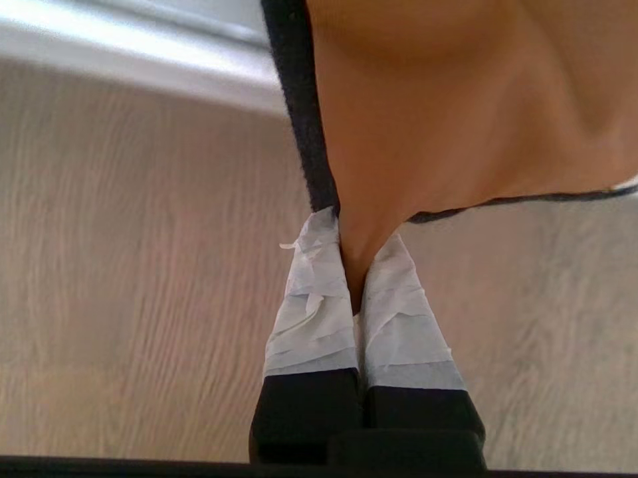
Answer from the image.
Question: What distance separates point 223,214 from the camera, in inches? Round it. Return JSON.
Answer: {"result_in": 14}

Question: whether point 175,29 is farther from the viewer than point 173,277
Return JSON.
Answer: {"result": false}

Question: What's the distance to point 537,447 from the camera position, in inches? Round it. Return JSON.
Answer: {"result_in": 20}

Question: I need to know which is nearer the camera, point 250,60 or point 484,356. Return JSON.
Answer: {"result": "point 250,60"}

Question: depth of point 26,32
In inches, please. Round it. Return JSON.
Answer: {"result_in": 9}

